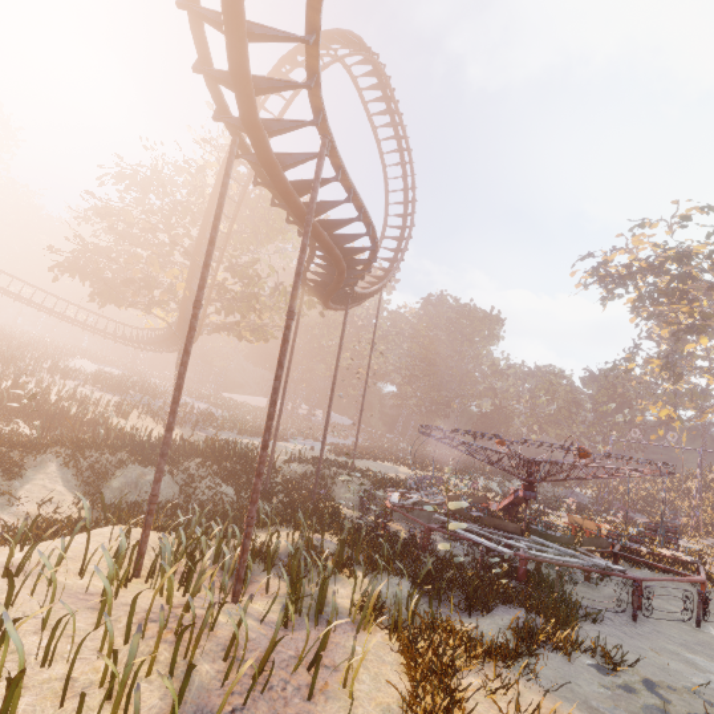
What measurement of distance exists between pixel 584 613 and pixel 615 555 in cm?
593

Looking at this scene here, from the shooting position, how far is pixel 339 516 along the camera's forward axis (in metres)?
16.5

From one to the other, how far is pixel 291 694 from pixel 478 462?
56585mm

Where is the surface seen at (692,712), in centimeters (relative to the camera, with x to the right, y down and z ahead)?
(565, 599, 691)

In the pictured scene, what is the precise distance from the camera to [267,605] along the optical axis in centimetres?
841

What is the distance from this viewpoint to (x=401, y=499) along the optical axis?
20785 mm

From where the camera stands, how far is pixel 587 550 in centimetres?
1438

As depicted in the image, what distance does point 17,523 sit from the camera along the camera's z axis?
391 inches

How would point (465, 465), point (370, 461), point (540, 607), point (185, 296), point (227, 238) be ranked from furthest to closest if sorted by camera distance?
point (465, 465), point (370, 461), point (185, 296), point (227, 238), point (540, 607)

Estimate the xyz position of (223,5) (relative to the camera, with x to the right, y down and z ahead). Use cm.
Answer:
(-198, -521, 647)

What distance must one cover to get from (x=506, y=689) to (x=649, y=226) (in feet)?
135

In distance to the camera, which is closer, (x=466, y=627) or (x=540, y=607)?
(x=466, y=627)

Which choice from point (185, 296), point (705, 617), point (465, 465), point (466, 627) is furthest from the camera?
point (465, 465)

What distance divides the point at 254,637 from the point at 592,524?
17.2 meters

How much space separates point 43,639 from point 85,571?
5.83 ft

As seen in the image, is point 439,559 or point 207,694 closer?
point 207,694

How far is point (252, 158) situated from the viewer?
955cm

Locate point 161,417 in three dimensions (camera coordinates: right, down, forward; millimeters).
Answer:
(-13735, 4292, 30118)

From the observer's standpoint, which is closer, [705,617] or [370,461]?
[705,617]

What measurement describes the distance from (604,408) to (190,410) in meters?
62.3

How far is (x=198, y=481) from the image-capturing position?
1658 centimetres

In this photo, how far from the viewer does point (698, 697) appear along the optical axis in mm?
7406

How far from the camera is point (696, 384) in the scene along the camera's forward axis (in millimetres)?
55231
